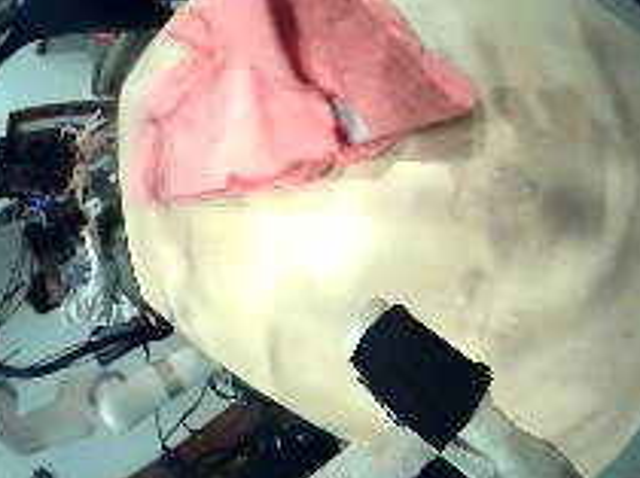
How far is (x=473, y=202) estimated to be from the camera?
0.147m

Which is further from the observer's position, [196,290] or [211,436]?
[211,436]

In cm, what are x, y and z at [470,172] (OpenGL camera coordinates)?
(10.7, 5.0, -14.4)

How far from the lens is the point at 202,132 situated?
10.83 inches

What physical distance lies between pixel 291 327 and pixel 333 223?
14.6 centimetres

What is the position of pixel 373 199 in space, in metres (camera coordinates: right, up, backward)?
(0.044, 0.033, -0.188)

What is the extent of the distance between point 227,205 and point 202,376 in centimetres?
43.9

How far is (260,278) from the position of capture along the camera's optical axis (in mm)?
285

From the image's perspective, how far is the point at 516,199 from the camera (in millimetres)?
129

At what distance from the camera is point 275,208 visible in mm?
248

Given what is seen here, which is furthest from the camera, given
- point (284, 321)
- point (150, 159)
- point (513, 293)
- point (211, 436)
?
point (211, 436)

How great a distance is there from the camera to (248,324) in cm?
32.2

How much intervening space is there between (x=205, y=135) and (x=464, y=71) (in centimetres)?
29.4

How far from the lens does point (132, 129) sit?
0.487m

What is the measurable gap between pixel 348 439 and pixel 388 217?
319 millimetres

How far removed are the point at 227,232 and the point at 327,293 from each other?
0.555ft

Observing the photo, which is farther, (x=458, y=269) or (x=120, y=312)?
(x=120, y=312)

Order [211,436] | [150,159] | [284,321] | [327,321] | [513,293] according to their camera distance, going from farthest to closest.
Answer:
1. [211,436]
2. [150,159]
3. [284,321]
4. [327,321]
5. [513,293]

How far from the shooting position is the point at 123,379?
349mm

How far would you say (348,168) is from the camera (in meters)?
0.195

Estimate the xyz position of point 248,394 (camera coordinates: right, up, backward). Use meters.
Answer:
(-0.184, -0.397, -0.495)

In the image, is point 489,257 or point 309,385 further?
point 309,385

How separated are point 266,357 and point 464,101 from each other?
1.217 ft
